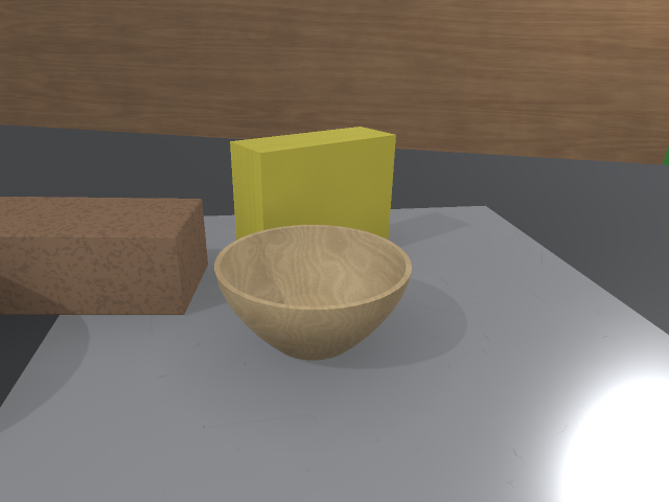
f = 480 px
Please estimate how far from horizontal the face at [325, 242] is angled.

72°.

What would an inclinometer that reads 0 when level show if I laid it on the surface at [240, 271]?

66°.

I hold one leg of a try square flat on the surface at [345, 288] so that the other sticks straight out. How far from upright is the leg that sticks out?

53°.

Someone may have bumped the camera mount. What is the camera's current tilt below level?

24°.

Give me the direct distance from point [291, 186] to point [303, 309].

10 centimeters.

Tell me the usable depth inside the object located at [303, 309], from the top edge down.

3 centimeters.

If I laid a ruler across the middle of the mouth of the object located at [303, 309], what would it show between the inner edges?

8 centimeters.

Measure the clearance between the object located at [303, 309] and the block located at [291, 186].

1 centimeter.

